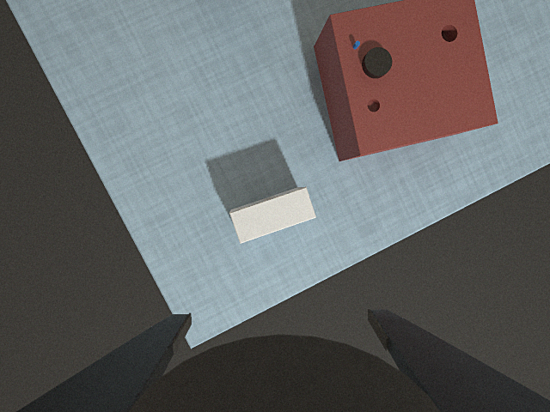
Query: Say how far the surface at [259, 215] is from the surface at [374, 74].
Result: 167 mm.
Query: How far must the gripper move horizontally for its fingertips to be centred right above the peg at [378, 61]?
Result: 198 mm.
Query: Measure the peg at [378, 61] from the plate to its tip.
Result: 8 mm.
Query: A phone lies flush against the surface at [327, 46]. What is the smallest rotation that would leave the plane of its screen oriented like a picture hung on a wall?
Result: 0 degrees.
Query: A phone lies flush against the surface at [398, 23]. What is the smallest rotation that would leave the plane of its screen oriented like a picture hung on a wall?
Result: 90 degrees.
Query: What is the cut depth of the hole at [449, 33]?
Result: 16 mm.
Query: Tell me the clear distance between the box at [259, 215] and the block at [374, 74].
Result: 56 mm.
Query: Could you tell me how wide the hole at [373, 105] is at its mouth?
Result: 12 mm.
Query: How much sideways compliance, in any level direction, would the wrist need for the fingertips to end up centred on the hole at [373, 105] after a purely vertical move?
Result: 168 mm.
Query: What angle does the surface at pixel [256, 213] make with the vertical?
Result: 90 degrees.
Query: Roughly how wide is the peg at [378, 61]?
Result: 26 mm.
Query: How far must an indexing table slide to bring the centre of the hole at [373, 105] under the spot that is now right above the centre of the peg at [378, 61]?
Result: 38 mm.
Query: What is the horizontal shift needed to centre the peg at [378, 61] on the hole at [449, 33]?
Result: 78 mm.
